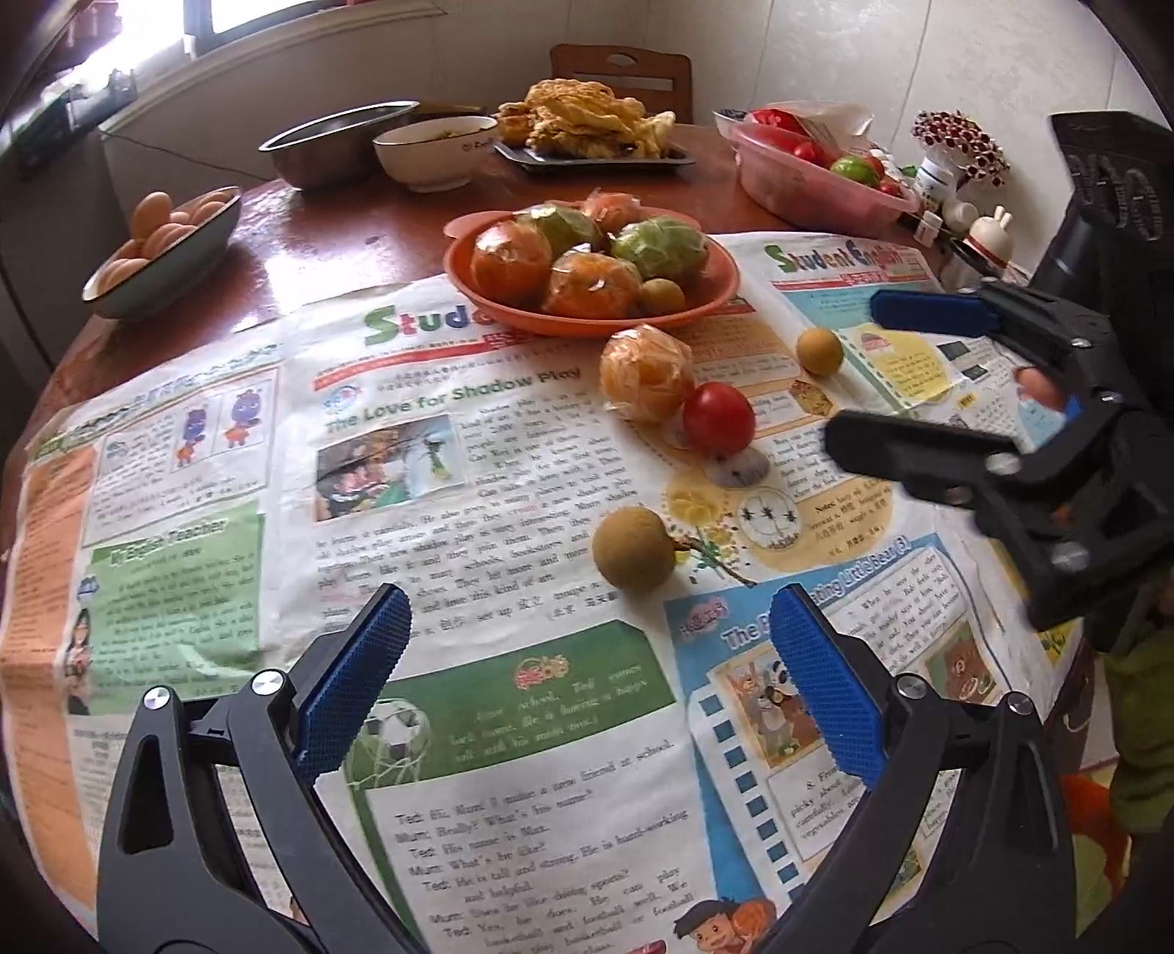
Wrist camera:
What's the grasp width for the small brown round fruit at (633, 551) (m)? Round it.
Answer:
0.02 m.
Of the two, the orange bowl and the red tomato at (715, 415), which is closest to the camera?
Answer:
The red tomato.
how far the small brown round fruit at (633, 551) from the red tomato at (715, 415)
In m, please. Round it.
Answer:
0.07 m.
